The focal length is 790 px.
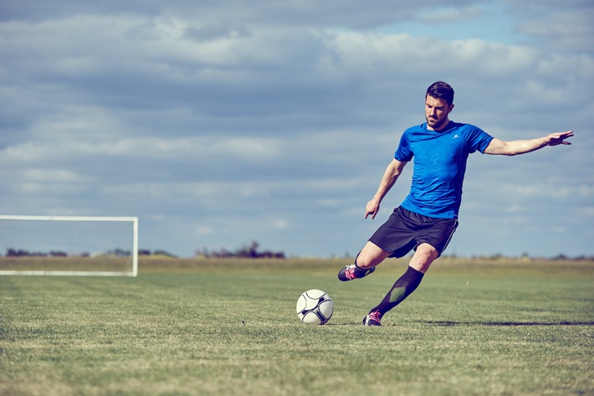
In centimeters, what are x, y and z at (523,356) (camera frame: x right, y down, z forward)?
(199, 139, 700)

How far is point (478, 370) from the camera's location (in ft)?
19.6

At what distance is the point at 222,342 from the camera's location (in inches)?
298

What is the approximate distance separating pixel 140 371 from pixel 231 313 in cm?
625

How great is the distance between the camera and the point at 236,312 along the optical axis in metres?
12.0

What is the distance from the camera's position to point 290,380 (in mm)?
5301

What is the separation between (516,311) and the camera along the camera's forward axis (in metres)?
14.5

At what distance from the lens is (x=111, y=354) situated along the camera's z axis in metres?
6.54

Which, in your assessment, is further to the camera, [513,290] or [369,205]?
[513,290]

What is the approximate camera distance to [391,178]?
34.2 feet

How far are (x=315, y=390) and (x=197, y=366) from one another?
1257 millimetres

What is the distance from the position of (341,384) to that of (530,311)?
10331 mm

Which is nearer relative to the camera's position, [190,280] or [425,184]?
[425,184]

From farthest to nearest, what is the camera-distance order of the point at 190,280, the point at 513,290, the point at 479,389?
the point at 190,280 → the point at 513,290 → the point at 479,389

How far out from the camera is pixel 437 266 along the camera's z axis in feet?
203

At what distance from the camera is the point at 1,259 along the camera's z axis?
40.8 meters

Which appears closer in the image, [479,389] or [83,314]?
[479,389]

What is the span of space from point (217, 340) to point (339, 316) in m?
4.19

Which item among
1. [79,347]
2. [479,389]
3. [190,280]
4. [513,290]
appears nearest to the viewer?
[479,389]

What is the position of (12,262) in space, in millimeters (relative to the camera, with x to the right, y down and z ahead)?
(-14686, 3331, 41062)

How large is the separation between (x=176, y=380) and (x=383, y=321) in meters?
5.95

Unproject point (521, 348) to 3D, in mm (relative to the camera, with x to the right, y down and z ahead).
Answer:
(2152, 1443, 7609)

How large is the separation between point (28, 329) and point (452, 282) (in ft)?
89.9
